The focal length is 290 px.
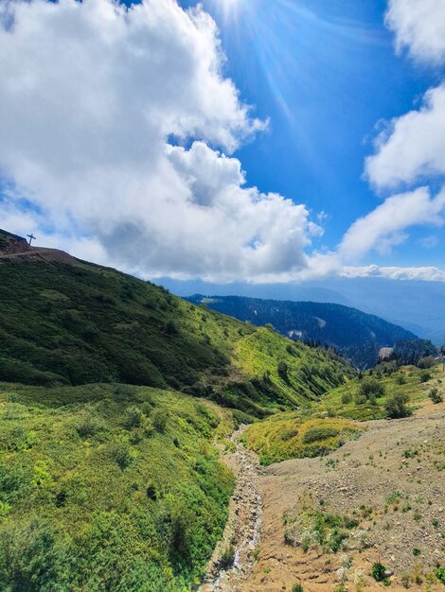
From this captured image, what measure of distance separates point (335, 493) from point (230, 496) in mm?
13350

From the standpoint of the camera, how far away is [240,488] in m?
38.8

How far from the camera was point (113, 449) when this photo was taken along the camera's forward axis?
3077 cm

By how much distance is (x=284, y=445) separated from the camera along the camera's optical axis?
4884cm

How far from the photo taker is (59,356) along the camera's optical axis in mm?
56969

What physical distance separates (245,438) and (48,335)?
154 ft

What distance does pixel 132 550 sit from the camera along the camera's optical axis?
22.4 meters

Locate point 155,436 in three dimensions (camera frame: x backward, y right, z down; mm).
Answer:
(-38500, -8899, 18744)

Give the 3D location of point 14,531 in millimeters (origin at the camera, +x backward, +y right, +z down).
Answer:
(-18625, -13403, 15235)

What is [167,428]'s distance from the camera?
4297 cm

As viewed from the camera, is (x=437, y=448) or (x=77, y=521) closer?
(x=77, y=521)

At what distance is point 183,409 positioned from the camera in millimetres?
55312

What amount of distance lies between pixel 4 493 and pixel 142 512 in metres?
11.0

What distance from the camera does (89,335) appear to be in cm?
7119

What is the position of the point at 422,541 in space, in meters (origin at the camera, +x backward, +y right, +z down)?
(-20.00, 13.87, 17.02)

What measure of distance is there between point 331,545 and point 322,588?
145 inches

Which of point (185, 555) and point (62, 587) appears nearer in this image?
point (62, 587)

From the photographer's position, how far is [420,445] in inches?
1246

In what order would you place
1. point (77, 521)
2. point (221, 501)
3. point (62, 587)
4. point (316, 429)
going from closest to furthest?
point (62, 587), point (77, 521), point (221, 501), point (316, 429)

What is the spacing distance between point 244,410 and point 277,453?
29884 millimetres

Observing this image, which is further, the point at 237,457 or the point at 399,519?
the point at 237,457

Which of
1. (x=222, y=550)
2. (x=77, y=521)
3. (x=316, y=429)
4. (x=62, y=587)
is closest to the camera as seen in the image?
(x=62, y=587)

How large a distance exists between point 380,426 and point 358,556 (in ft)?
91.5
